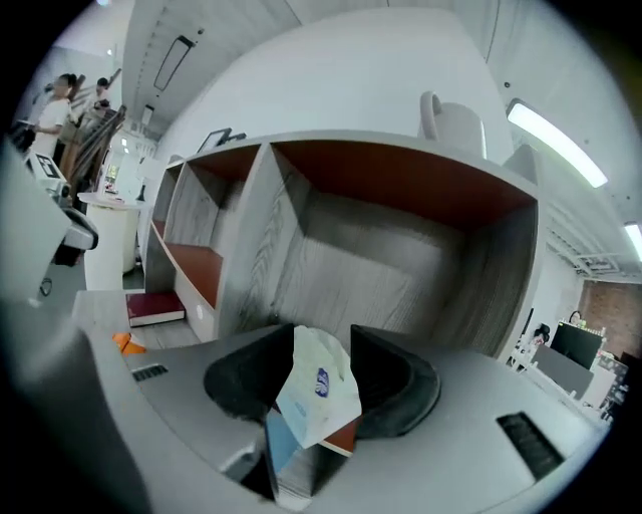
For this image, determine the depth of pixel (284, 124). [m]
I'd say 0.302 meters.

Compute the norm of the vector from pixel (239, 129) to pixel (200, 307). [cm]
My estimate is 61.4 centimeters.

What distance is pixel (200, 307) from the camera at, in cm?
It's 40.4 centimeters away.

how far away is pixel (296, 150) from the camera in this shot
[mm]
The camera is 140 millimeters from pixel (296, 150).

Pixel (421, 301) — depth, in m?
Around 0.182 meters.

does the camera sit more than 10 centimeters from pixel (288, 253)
Yes.

